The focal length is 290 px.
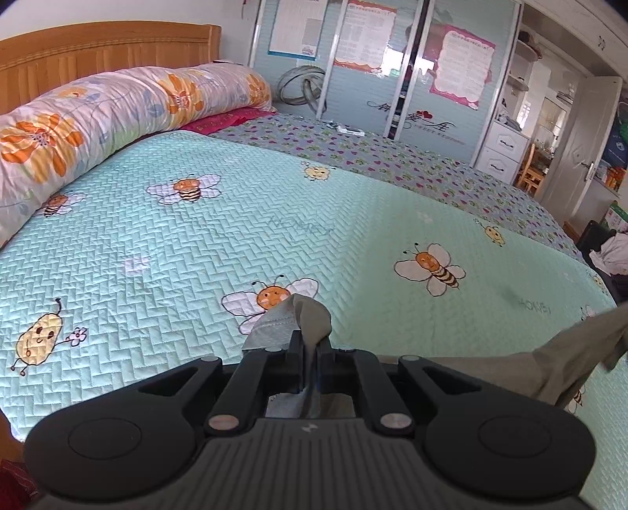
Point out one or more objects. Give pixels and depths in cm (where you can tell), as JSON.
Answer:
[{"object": "long flowered bolster", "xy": [118, 114], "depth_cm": 56.8}, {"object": "wardrobe", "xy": [393, 71], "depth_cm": 185.0}, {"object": "olive-grey garment", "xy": [550, 361]}, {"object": "grey sheet", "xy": [393, 157], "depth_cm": 115.1}, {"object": "red cloth", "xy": [228, 120], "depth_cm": 112.2}, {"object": "mint-green quilted bedspread", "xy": [243, 220], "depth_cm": 57.0}]

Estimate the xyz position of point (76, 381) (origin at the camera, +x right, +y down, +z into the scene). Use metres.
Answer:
(-0.276, 0.137, 0.245)

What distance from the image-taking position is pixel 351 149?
3.636 feet

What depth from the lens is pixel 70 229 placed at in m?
0.437

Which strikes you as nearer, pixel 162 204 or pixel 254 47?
pixel 162 204

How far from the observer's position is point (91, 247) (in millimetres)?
420

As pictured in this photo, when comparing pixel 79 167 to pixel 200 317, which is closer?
pixel 200 317

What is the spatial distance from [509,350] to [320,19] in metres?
2.488

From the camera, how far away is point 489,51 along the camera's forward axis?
1.473 m

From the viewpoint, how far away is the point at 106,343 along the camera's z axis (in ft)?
0.975

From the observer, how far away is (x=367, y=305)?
0.448 metres

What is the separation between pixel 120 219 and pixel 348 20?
2.285 metres

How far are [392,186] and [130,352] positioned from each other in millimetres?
813

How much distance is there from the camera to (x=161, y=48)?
0.970 meters

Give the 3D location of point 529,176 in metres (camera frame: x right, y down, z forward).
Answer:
(3.592, -1.469, 3.587)

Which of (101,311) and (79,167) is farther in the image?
(79,167)

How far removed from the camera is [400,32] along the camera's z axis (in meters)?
1.634

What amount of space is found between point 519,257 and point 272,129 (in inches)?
41.72
